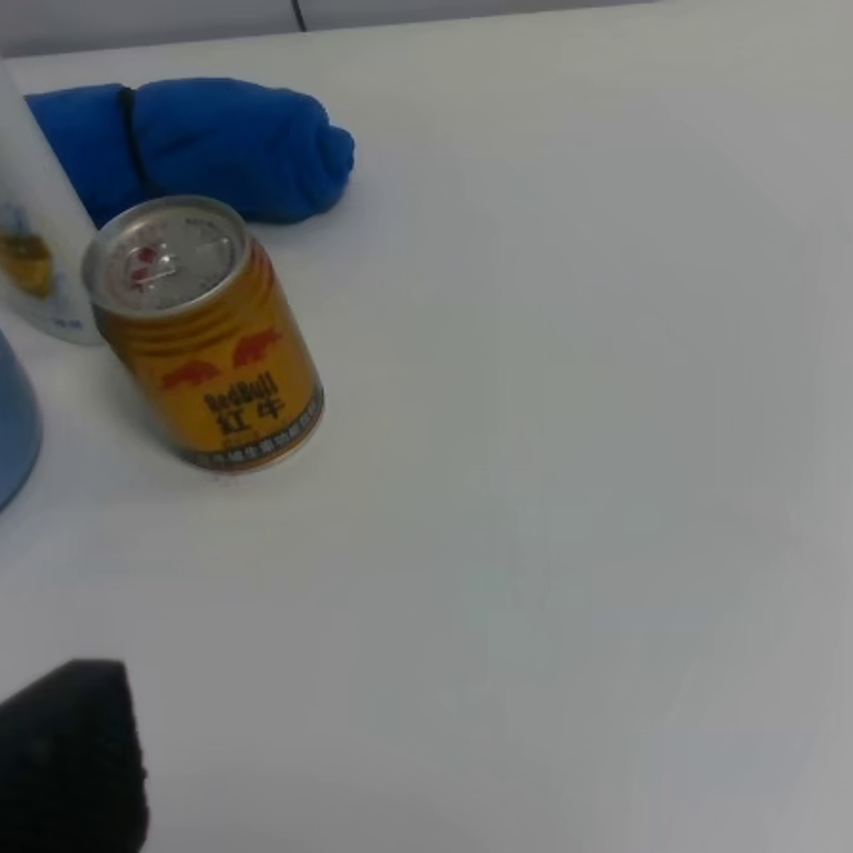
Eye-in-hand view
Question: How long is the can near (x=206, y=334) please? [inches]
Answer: Roughly 4.3 inches.

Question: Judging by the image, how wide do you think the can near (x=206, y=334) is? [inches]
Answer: I'd put it at 2.5 inches.

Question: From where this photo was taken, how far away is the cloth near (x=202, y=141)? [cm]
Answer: 51.5 centimeters.

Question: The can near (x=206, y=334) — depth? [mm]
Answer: Around 413 millimeters.

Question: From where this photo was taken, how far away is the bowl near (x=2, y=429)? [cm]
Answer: It's 45.1 centimeters away.

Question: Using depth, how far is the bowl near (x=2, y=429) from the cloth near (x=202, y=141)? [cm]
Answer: Looks like 15.4 centimeters.

